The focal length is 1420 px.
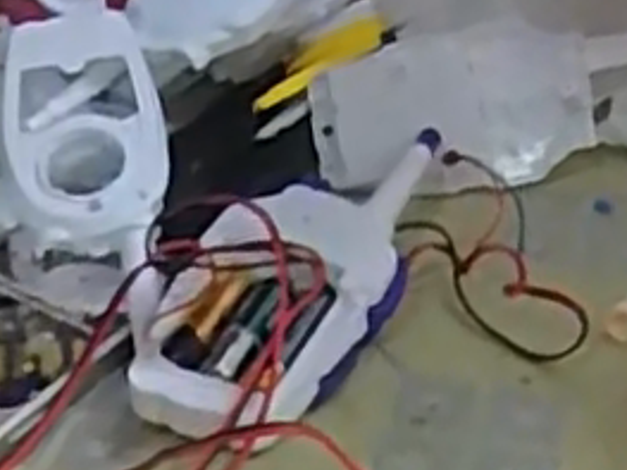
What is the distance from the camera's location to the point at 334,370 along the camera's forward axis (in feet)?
1.486

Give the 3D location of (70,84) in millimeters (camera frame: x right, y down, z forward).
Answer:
(-93, -58, 551)

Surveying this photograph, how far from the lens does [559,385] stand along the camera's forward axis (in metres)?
0.452

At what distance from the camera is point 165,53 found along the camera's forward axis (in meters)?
0.571

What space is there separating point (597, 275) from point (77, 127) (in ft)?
0.652

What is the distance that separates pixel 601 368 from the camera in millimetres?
456

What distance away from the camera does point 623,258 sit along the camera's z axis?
49.7 cm

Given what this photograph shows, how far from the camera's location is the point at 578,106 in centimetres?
55.7

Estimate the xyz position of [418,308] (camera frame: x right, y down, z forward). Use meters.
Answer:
(0.037, 0.026, 0.505)

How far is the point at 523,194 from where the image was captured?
21.76 inches

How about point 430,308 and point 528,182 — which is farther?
point 528,182

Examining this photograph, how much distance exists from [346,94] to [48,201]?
0.129 meters

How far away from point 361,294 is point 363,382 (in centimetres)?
2.9

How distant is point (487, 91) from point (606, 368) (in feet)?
0.492

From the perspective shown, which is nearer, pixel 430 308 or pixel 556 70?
pixel 430 308

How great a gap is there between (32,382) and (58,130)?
11.2 centimetres

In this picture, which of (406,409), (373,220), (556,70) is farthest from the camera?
(556,70)

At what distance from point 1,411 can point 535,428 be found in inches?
6.54

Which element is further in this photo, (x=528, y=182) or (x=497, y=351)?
(x=528, y=182)

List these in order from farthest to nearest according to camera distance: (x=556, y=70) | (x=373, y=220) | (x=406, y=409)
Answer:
(x=556, y=70)
(x=373, y=220)
(x=406, y=409)

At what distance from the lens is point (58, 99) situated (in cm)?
54.7

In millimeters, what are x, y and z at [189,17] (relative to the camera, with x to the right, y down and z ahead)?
(-51, -90, 591)

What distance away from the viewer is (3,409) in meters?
0.452
